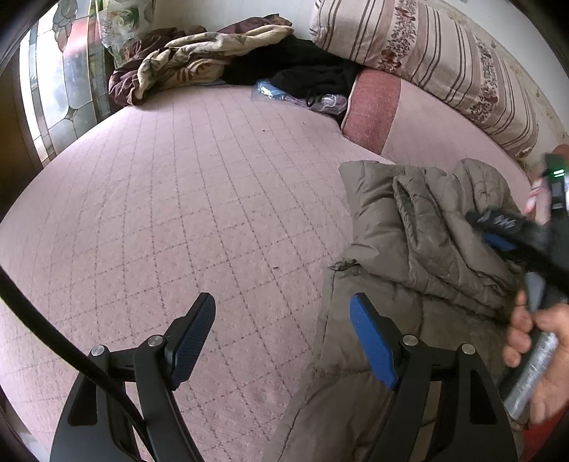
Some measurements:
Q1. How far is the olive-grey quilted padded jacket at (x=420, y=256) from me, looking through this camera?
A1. That's 18.0 cm.

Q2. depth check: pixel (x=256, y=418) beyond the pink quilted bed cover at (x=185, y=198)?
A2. no

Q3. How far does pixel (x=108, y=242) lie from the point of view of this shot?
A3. The camera is 17.3 cm from pixel (x=108, y=242).

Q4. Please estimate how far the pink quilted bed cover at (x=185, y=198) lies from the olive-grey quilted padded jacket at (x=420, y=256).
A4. Straight line: 25.7 cm.

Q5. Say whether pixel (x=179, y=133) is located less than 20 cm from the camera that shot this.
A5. no

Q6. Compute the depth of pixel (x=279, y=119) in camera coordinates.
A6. About 39.5 cm.

